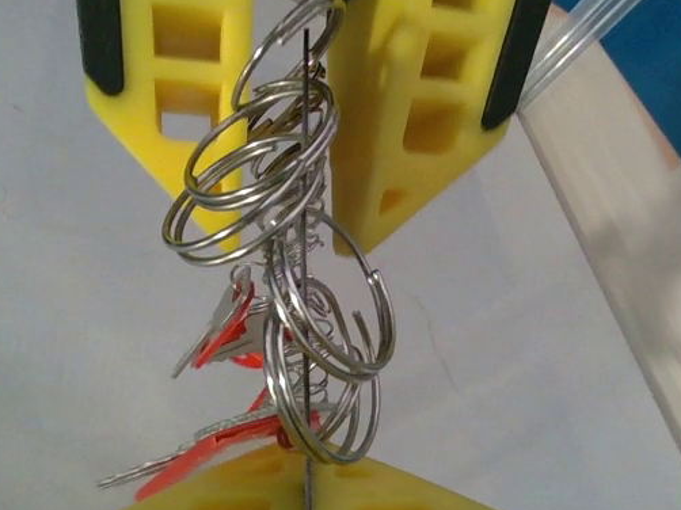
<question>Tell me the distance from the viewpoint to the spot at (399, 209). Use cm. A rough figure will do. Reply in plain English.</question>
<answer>The distance from the camera to the spot at (399, 209) comes out to 11 cm.</answer>
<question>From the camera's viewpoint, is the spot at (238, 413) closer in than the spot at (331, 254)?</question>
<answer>yes</answer>
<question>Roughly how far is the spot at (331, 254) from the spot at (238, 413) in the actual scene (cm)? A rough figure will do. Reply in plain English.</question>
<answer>distance from the spot at (331, 254) to the spot at (238, 413) is roughly 16 cm</answer>
